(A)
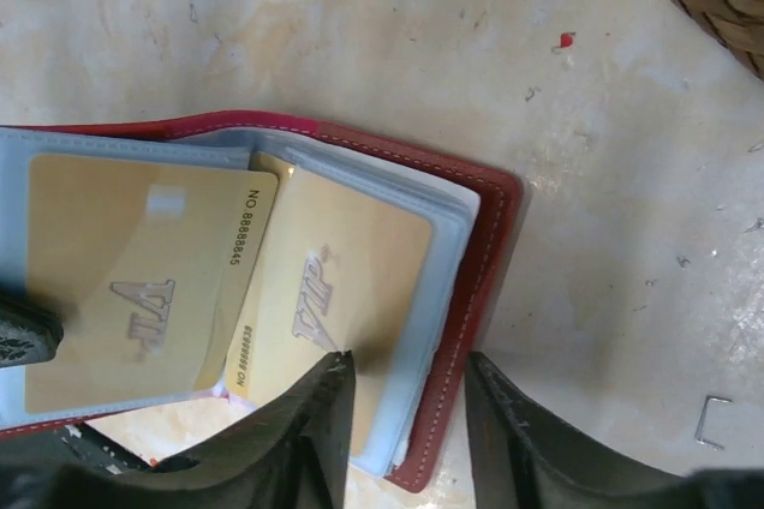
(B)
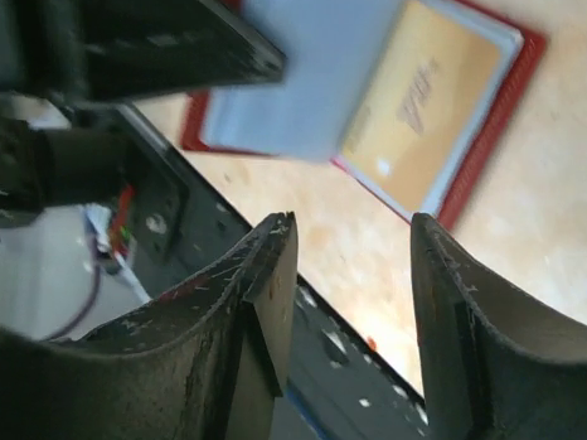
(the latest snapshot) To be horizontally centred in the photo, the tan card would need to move left.
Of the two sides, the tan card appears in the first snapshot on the left.
